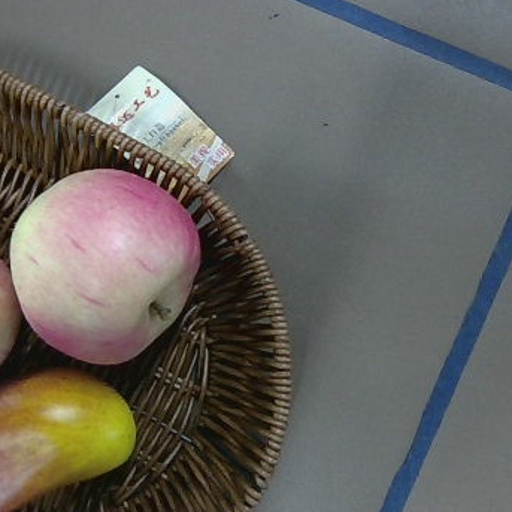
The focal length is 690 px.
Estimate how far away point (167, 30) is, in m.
0.369
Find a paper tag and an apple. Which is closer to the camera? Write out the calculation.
Paper tag: at (139, 106), depth ~ 35.8 cm
Apple: at (106, 248), depth ~ 27.3 cm
Comparison: 27.3 < 35.8
Closer: apple
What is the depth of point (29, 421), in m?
0.296
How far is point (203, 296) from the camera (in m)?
0.345
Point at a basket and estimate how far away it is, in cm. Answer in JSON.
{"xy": [208, 387], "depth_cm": 34.3}
